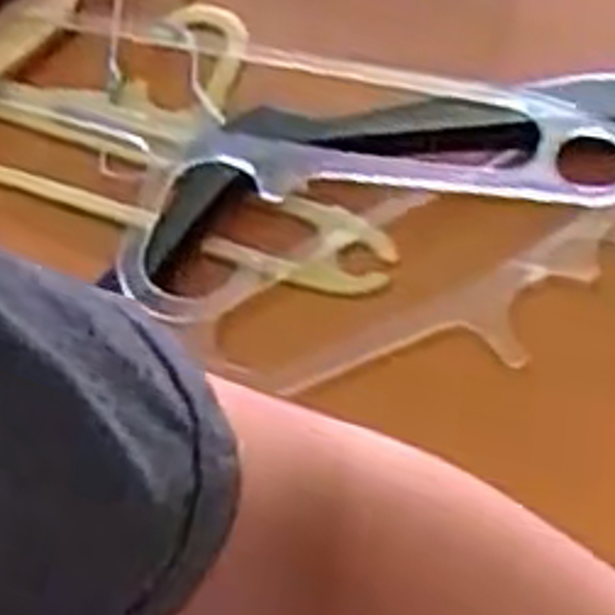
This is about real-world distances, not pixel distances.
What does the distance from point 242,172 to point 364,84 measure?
7.8cm

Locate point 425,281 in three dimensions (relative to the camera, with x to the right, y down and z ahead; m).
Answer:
(0.059, -0.013, 0.733)

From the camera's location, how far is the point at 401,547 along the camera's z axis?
0.412m

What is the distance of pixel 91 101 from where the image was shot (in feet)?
2.514

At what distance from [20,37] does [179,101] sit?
0.305ft

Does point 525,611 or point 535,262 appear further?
point 535,262

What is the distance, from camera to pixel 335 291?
2.424 ft

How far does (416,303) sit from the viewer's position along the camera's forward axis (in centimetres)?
73.1

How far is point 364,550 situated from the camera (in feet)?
1.352

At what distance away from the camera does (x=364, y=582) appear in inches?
16.29

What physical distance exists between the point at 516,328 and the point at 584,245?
5.2 cm

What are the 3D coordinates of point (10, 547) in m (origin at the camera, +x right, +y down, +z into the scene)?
(-0.061, 0.049, 0.303)

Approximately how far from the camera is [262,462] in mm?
411

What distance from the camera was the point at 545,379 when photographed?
2.329ft

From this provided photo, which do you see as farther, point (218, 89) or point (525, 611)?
point (218, 89)

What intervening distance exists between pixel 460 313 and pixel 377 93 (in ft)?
0.401

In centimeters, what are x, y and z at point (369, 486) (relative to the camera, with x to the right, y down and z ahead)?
(1.7, 5.0, 41.4)

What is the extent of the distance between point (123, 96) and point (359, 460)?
403mm

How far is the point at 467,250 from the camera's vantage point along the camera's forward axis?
73.0 centimetres

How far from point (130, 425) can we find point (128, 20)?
1.652ft
